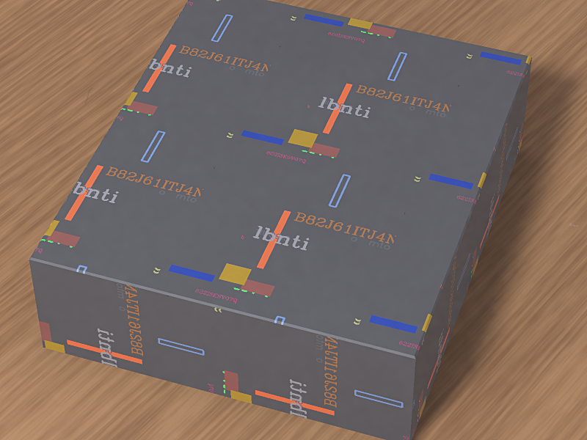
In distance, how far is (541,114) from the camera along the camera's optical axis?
904mm

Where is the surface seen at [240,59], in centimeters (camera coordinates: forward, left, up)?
(84.5, 2.5, 7.6)

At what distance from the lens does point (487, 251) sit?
0.837 metres

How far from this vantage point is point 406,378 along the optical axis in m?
0.726

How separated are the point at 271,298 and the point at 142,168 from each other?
0.097m

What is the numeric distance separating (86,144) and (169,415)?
0.179 m

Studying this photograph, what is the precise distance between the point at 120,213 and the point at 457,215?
0.146m

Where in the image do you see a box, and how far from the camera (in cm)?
[287, 212], 77.3 cm

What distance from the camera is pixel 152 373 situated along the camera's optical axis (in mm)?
782

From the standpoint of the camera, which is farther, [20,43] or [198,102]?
[20,43]

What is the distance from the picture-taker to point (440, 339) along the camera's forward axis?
0.771 metres

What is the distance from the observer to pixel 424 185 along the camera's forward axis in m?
0.784

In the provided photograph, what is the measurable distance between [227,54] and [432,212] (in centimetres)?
14.0

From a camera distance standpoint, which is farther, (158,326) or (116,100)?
(116,100)

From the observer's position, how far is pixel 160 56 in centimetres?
84.6

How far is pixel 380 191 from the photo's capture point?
2.565 ft

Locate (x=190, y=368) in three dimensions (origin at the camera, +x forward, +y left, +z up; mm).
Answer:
(770, 45, -64)

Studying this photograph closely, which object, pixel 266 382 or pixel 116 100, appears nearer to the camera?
pixel 266 382
